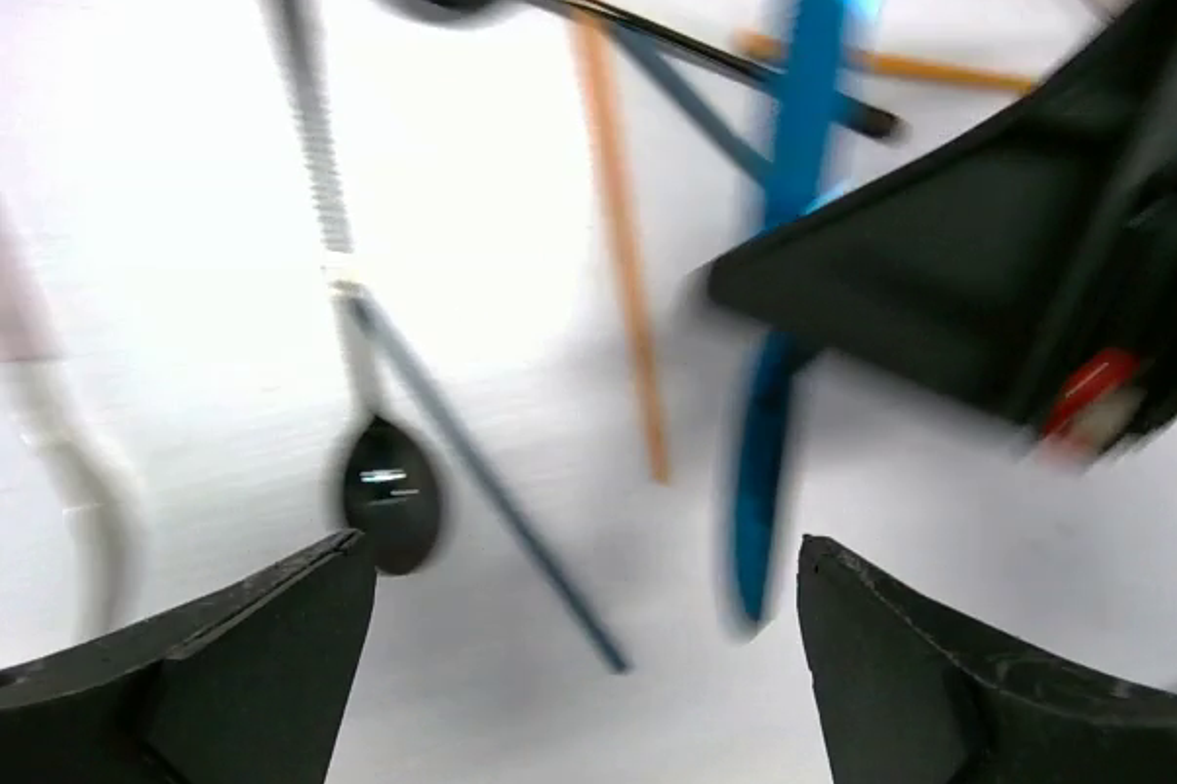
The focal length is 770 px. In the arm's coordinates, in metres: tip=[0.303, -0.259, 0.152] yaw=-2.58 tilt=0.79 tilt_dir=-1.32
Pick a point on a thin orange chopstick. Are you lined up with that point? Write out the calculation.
Thin orange chopstick: pixel (592, 45)
Going straight down, the gripper lands at: (486, 457)
Error right in the picture ~ 0.039 m
Error up in the picture ~ 0.145 m
Picture right, in the arm's axes = (cos(yaw), sin(yaw)) = (cos(-2.58), sin(-2.58)) = (-0.846, -0.533)
Picture up, in the arm's axes = (-sin(yaw), cos(yaw)) = (0.533, -0.846)
Move = error right * picture right + error up * picture up = 0.039 * (-0.846, -0.533) + 0.145 * (0.533, -0.846) = (0.044, -0.143) m
Goal = tip + move = (0.303, -0.259) + (0.044, -0.143) = (0.347, -0.402) m
Distance to move = sqrt(0.044**2 + (-0.143)**2) = 0.150 m
Lined up (within 0.02 m)? 0.150 >= 0.02, so no
